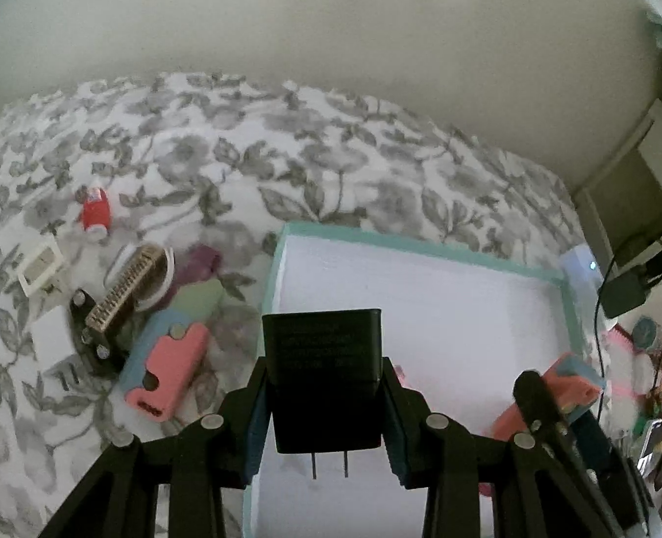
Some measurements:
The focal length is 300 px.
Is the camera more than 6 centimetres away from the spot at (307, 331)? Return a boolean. True
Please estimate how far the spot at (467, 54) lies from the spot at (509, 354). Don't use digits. Forty centimetres.
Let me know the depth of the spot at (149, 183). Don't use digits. Twenty-five centimetres.
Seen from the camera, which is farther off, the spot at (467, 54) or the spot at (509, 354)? The spot at (467, 54).
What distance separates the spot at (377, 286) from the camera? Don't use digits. Twenty-three centimetres.
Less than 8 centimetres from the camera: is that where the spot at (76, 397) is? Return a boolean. False
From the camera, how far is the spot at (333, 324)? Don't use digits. Ten centimetres.
